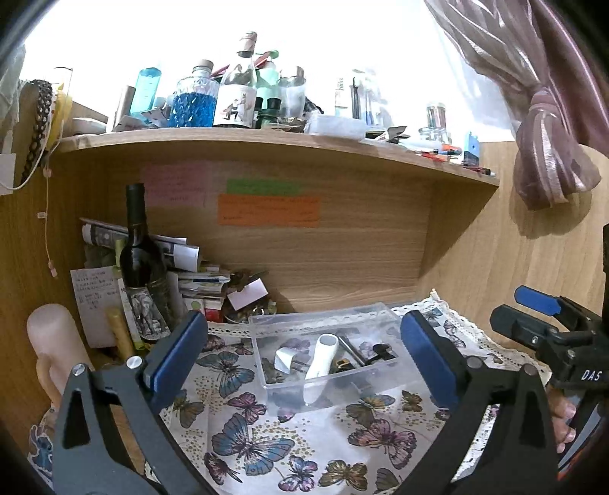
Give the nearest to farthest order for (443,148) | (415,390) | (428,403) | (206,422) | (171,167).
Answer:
(206,422) → (428,403) → (415,390) → (443,148) → (171,167)

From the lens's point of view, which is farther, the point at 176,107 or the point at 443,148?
the point at 443,148

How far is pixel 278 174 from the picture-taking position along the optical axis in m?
0.452

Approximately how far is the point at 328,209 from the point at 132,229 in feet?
1.243

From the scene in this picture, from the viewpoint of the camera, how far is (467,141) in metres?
0.368

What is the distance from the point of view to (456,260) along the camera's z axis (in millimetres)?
472

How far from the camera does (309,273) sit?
0.525 meters

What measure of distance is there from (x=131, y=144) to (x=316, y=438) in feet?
1.359

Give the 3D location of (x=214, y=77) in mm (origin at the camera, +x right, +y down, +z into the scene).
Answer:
(-171, -321, 336)

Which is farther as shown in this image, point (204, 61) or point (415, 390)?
point (415, 390)

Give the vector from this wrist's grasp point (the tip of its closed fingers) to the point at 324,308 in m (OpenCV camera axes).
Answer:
(0.049, 0.117, 0.427)

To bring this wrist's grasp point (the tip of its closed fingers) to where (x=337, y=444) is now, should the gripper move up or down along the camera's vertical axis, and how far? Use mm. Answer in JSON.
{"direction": "down", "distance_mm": 206}

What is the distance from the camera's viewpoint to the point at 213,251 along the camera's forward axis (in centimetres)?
45.8

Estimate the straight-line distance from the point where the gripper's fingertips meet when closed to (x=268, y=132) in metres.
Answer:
0.188

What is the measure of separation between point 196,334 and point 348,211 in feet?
1.507

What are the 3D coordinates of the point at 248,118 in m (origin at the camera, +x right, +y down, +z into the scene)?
(-0.069, -0.158, 0.252)

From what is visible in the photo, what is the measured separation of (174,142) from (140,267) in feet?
0.541

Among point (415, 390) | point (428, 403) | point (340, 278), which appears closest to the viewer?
point (428, 403)

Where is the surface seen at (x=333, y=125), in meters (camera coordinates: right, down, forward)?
(0.031, -0.129, 0.225)

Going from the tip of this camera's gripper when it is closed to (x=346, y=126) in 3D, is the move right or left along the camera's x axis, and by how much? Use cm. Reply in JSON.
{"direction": "right", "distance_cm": 4.6}

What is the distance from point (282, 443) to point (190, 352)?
0.229 m

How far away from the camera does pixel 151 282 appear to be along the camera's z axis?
26.1 centimetres

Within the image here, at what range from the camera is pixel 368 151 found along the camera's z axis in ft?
0.858

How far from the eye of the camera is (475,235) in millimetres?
415

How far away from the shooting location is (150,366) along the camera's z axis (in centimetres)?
6.1

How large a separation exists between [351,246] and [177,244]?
37.1cm

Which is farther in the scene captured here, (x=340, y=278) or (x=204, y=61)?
(x=340, y=278)
